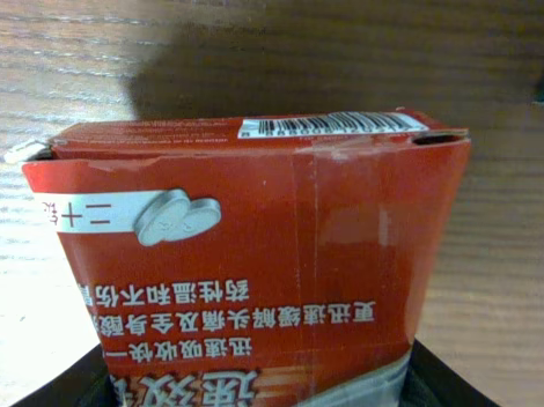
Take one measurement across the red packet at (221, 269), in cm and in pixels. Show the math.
Actual size: about 6.1 cm
Opposite edges: (76, 276), (433, 260)
Apparent size = sqrt((433 - 76)^2 + (276 - 260)^2) = 357 px
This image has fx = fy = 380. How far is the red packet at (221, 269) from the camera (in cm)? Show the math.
Depth = focal length * actual size / apparent size = 380 * 6.1 / 357 = 6.5 cm
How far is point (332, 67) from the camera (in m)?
0.09
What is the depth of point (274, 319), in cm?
6.7
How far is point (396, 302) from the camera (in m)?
0.07
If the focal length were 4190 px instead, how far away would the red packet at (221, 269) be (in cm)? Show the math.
Depth = focal length * actual size / apparent size = 4190 * 6.1 / 357 = 71.6 cm
